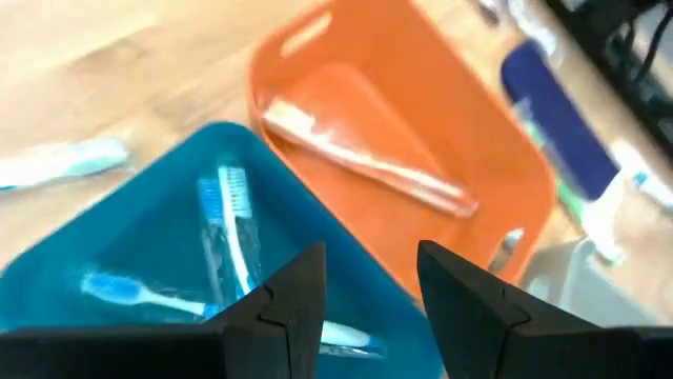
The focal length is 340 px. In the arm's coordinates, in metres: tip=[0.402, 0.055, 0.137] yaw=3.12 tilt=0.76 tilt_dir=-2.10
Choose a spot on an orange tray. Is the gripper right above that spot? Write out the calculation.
Orange tray: at (361, 62)
Where the gripper would land: (269, 275)
Gap right in the image ~ 0.057 m
Gap up in the image ~ 0.167 m
Image right, in the arm's axes = (cos(yaw), sin(yaw)) = (cos(3.12), sin(3.12)) = (-1.000, 0.022)
Image up, in the arm's axes = (-sin(yaw), cos(yaw)) = (-0.022, -1.000)
Move = gap right * image right + gap up * image up = 0.057 * (-1.000, 0.022) + 0.167 * (-0.022, -1.000) = (-0.061, -0.166) m
Target = tip + move = (0.402, 0.055) + (-0.061, -0.166) = (0.341, -0.111) m
Distance to move = sqrt((-0.061)**2 + (-0.166)**2) = 0.177 m
Lined up (within 0.02 m)? 0.177 >= 0.02, so no
